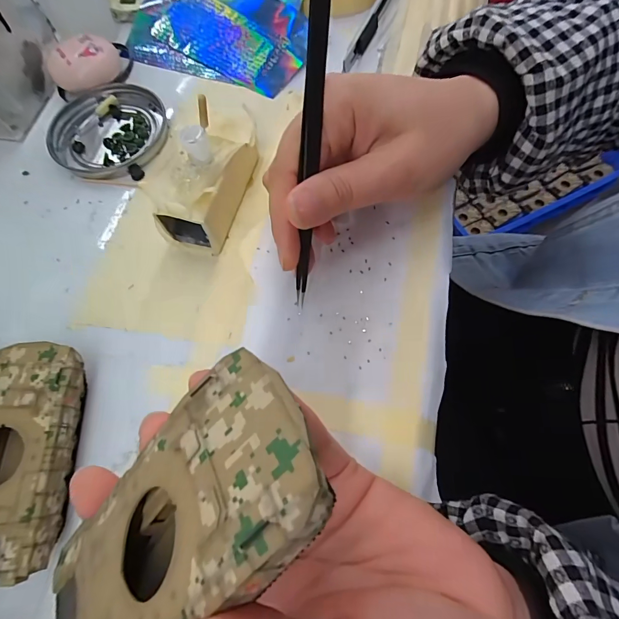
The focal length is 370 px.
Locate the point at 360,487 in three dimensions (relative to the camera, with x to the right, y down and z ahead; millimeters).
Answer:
(19, 67, 140)

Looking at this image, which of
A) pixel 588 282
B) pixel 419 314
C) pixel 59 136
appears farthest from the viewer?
pixel 59 136

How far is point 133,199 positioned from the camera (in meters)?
0.238

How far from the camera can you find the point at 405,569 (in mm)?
127

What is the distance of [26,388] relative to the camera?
170 mm

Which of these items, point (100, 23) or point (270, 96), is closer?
point (270, 96)

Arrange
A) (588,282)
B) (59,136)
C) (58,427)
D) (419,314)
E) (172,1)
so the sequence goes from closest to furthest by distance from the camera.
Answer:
(58,427) → (419,314) → (588,282) → (59,136) → (172,1)

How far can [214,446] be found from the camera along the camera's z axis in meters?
0.090

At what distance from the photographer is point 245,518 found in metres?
0.076

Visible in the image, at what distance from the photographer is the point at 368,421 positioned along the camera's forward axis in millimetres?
175

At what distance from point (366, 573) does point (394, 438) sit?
57 millimetres

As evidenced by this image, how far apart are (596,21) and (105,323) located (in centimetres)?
30.0

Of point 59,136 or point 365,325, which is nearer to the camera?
point 365,325

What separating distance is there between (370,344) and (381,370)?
0.015 metres

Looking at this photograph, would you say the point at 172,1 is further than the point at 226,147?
Yes

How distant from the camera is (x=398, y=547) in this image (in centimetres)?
13.0

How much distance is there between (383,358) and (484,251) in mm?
260

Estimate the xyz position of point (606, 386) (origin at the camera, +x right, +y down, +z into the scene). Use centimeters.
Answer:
(19.2, 5.0, 23.9)

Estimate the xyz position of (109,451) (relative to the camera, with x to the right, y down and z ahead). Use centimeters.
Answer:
(-9.8, 6.9, 18.1)

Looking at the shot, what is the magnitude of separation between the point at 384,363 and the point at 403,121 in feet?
0.371

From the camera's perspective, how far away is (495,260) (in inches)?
14.74

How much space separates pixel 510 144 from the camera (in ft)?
0.680
